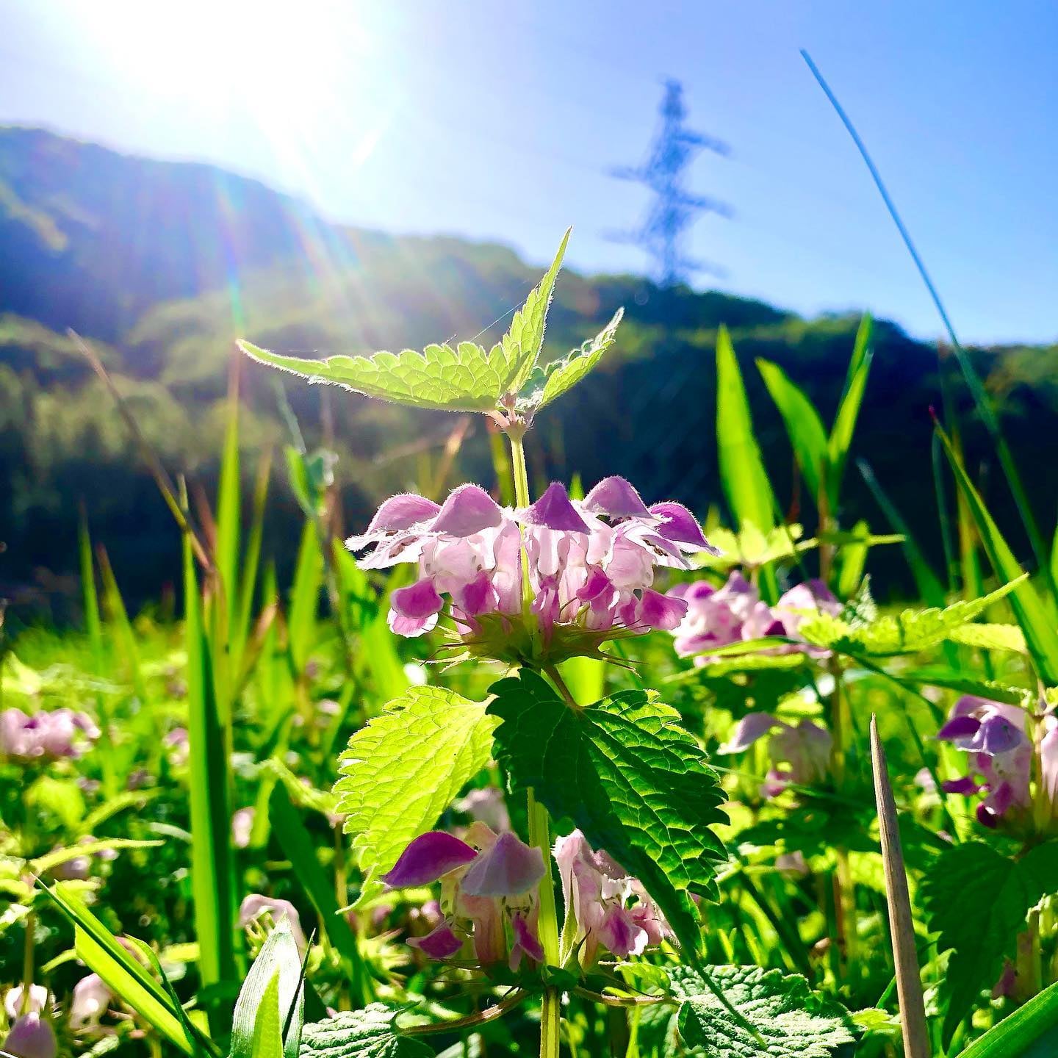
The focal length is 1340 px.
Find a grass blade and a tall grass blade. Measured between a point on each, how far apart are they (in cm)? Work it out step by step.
Grass blade: at (206, 796), depth ≈ 45.8 cm
Tall grass blade: at (957, 349), depth ≈ 48.7 cm
Gap in the image plane ≈ 30.7 cm
Depth gap = 48.7 − 45.8 = 2.9 cm
Straight-line distance = √(gap in the image plane² + depth gap²) = √(30.7² + 2.9²) = 30.8 cm
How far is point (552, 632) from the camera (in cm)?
31.9
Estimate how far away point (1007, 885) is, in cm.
36.8
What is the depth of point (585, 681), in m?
0.49
